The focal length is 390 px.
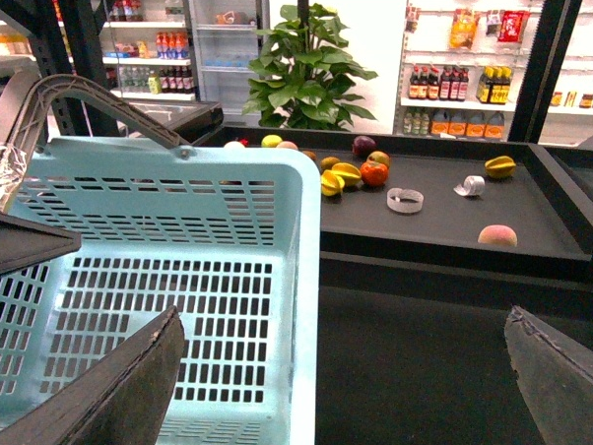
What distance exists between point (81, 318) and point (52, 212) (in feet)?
0.458

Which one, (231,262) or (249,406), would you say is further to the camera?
(231,262)

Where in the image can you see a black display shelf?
(560, 254)

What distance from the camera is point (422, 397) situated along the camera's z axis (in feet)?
1.880

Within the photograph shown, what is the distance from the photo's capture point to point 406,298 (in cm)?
75.5

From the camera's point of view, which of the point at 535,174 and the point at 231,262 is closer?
the point at 231,262

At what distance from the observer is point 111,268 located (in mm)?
505

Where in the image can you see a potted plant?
(308, 67)

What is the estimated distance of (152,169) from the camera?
37.4 cm

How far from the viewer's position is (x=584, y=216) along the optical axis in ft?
2.916

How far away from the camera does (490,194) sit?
1126 mm

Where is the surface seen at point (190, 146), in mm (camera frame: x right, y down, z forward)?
(-96, -70, 360)

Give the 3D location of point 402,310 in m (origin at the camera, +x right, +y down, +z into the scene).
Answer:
(0.199, 0.166, 0.728)

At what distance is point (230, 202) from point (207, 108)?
119.0 centimetres

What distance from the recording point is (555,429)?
80mm

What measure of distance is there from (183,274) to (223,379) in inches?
5.50

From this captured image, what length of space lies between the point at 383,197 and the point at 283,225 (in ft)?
2.467

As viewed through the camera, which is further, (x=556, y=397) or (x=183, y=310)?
(x=183, y=310)

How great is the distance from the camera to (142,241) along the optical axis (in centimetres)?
50.2
